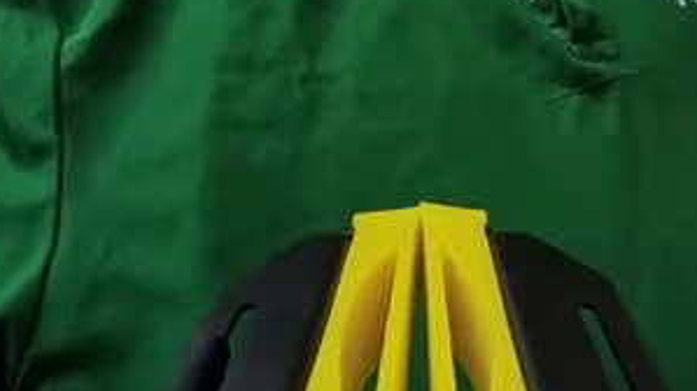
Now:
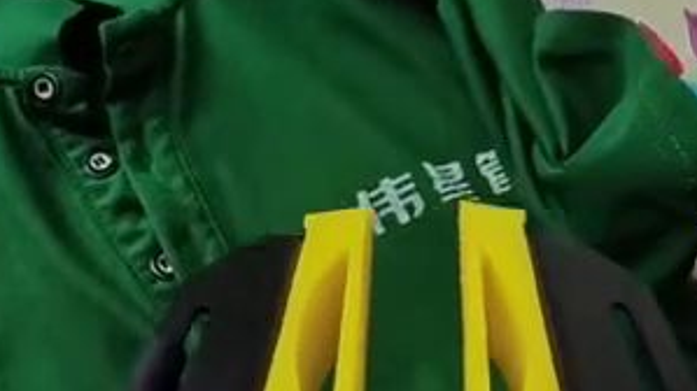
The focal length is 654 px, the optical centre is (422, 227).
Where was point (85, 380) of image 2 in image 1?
[472, 49]
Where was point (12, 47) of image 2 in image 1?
out of view
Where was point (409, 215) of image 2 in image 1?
out of view
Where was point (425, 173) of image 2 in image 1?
out of view
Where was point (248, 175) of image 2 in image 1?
out of view
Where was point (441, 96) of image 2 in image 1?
out of view
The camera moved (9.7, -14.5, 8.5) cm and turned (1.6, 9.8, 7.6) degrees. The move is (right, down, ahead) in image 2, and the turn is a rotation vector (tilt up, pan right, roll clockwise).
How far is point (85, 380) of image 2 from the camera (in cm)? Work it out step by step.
In image 1: (472, 49)
Lens distortion: too large to triangulate
Estimated depth ~ 24.6 cm
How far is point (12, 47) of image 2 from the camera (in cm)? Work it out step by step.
In image 1: out of view, so can't triangulate
Estimated depth ~ 28.2 cm
